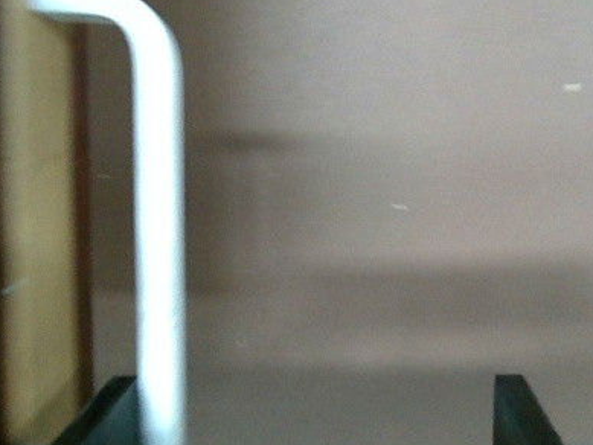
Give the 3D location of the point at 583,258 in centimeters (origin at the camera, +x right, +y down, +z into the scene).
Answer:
(14.1, 1.8, 27.9)

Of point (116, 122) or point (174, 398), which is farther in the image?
point (116, 122)

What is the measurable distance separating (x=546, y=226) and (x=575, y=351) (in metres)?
0.065

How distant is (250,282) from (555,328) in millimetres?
152

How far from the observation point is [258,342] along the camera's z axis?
30.0 cm

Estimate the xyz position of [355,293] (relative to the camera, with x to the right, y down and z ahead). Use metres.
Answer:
(0.030, 0.034, 0.292)

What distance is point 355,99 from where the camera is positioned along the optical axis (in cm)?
27.9

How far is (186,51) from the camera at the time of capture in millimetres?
282

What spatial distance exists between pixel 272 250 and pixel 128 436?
0.151 m

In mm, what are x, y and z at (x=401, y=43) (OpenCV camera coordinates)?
(50, -85, 273)

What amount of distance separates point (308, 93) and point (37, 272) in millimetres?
161

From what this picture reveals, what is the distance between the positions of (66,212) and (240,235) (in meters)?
0.135

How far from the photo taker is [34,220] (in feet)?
0.504

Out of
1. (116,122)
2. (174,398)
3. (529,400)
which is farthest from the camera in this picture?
(116,122)

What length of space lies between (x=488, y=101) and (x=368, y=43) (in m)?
0.064

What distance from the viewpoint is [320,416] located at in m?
0.303

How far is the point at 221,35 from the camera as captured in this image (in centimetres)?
28.0

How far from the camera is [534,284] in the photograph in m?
0.283

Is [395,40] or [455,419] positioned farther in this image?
[455,419]

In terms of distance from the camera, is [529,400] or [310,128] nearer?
[529,400]

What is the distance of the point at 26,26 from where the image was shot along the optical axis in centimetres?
14.7

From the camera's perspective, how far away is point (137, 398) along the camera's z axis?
15.4cm

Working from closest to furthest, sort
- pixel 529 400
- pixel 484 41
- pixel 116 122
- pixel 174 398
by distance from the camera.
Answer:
pixel 529 400
pixel 174 398
pixel 484 41
pixel 116 122
